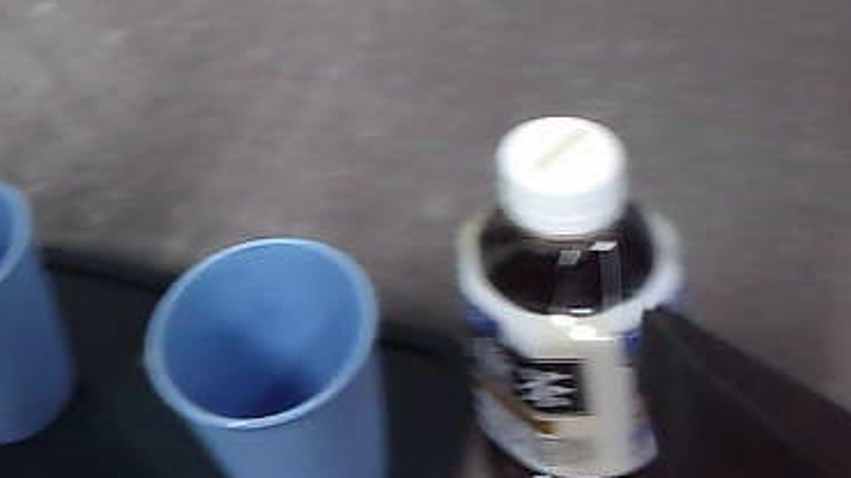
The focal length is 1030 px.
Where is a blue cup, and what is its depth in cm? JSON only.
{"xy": [261, 341], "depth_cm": 42.3}
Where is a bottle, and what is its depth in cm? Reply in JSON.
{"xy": [564, 265], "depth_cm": 27.9}
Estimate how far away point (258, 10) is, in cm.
70.3
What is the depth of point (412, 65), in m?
0.631
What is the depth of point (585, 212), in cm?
27.1
